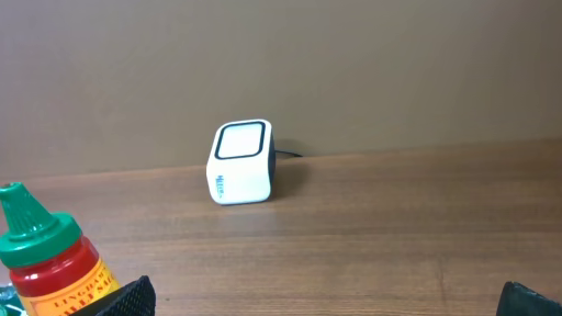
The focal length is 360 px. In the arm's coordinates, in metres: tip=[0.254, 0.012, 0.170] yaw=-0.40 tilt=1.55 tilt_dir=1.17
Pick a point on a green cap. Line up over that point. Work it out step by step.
Green cap: pixel (42, 234)
Where the gripper would land: below the image
Gap right in the image ≈ -0.169 m
Gap up in the image ≈ 0.097 m
Image right, in the arm's axes = (cos(yaw), sin(yaw)) = (cos(-0.40), sin(-0.40)) = (0.921, -0.389)
Image up, in the arm's axes = (-sin(yaw), cos(yaw)) = (0.389, 0.921)
Move = gap right × image right + gap up × image up = -0.169 × (0.921, -0.389) + 0.097 × (0.389, 0.921) = (-0.118, 0.155) m
Target = tip + move = (0.254, 0.012) + (-0.118, 0.155) = (0.136, 0.167) m
Distance to move = √((-0.118)² + 0.155²) = 0.195 m
Lined up to begin with (within 0.02 m)? 0.195 ≥ 0.02, so no
